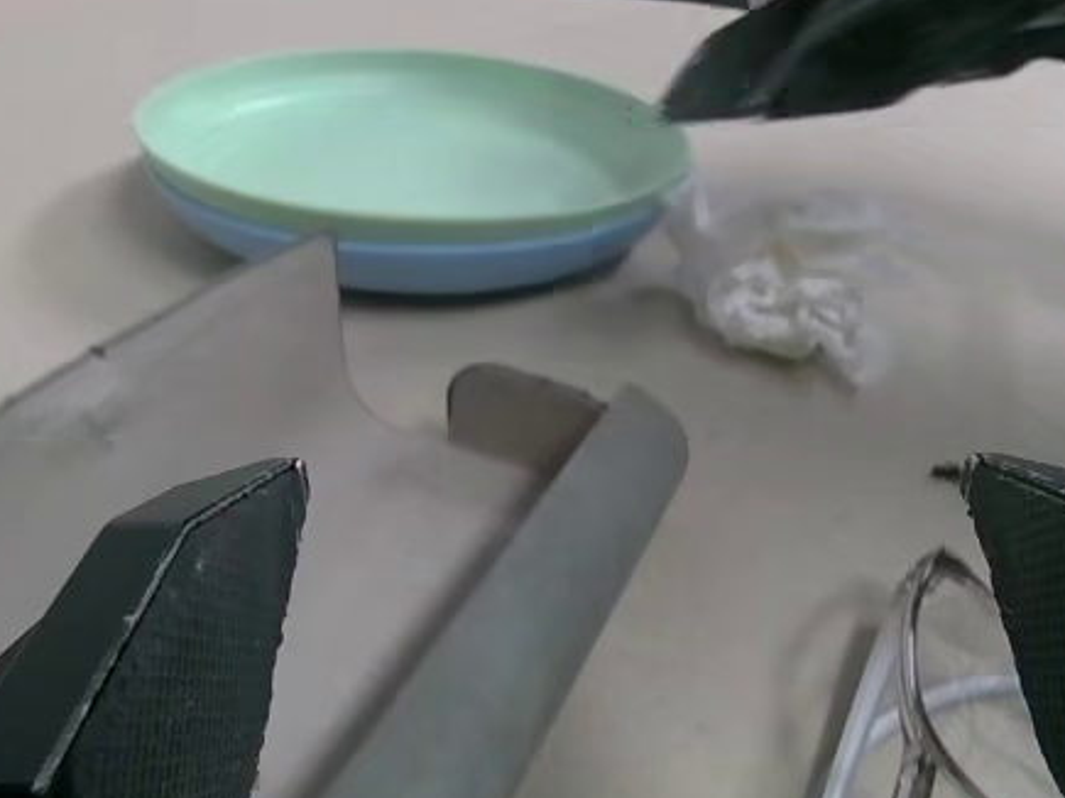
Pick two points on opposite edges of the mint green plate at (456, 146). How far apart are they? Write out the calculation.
Actual span ≈ 18.1 cm
Endpoints: (145, 146), (686, 146)
Span in the image = 686 - 145 = 541 px
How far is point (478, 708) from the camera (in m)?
0.147
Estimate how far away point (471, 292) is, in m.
0.294
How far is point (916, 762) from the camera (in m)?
0.151
